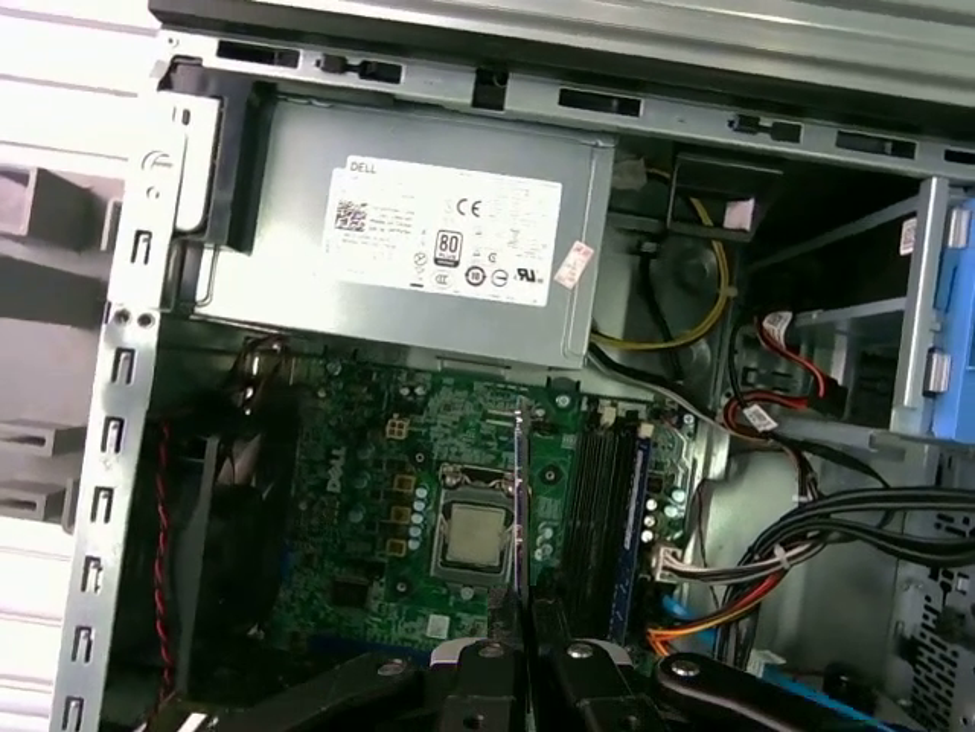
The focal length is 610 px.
Suppose the camera faces due south. Is the processor socket on the east or west side of the blue module? east
In a camera coordinate system whose z axis points into the scene, would the processor socket sit at a higher z than the power supply? yes
To put the blue module at the image centre by turning the camera, should the camera turn left or right? right
If they were matching objects, which would take up more pixels in this wrist-camera shot, the power supply or the processor socket? the power supply
